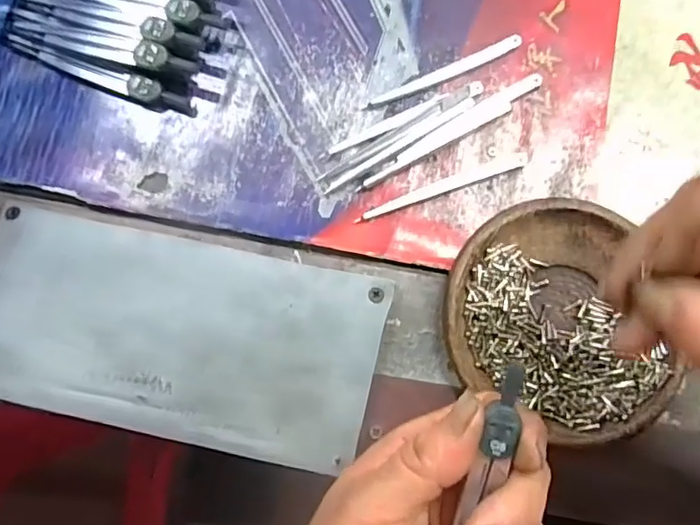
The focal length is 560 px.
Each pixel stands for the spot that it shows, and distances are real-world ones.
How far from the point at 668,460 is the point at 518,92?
0.204m

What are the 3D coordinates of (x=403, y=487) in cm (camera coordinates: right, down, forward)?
(1.9, 7.7, 19.7)

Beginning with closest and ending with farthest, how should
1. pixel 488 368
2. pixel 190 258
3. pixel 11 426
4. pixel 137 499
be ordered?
pixel 488 368 < pixel 190 258 < pixel 11 426 < pixel 137 499

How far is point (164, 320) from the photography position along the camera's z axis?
0.947 ft

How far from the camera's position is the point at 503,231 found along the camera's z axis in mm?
269

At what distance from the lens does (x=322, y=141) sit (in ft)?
0.989

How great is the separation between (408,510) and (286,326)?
11.4 cm

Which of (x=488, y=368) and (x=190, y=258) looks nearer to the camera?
(x=488, y=368)

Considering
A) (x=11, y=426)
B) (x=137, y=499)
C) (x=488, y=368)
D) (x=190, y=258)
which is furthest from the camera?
(x=137, y=499)

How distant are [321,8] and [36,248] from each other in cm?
19.7

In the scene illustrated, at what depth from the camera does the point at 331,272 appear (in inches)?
11.19

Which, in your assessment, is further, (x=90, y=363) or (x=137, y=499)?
(x=137, y=499)

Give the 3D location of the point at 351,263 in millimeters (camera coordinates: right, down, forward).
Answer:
(1, 0, 293)

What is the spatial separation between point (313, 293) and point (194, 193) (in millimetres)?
83

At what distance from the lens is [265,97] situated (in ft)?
1.008

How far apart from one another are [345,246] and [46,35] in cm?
20.1

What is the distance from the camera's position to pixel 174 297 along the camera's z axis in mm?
290

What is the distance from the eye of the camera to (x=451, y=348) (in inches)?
10.49

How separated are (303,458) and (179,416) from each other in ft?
0.205

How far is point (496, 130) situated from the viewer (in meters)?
0.295

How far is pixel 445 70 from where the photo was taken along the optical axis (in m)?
0.301

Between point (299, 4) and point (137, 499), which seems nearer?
point (299, 4)

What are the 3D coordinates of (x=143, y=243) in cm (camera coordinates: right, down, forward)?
(-10.4, -1.0, 29.5)
